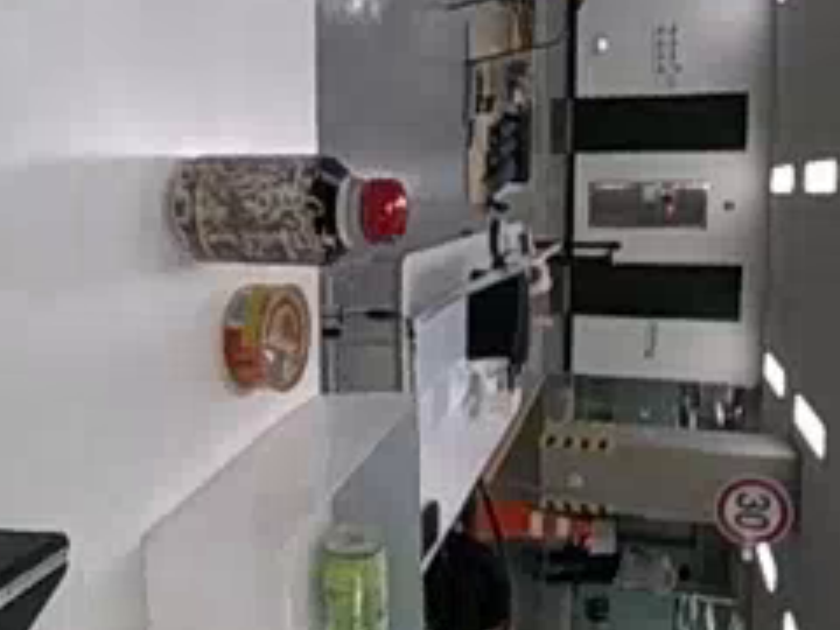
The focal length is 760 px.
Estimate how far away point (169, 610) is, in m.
0.403
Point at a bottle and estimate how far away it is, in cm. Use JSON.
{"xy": [260, 208], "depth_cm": 41.8}
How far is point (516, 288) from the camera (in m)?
1.649
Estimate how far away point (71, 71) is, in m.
0.363
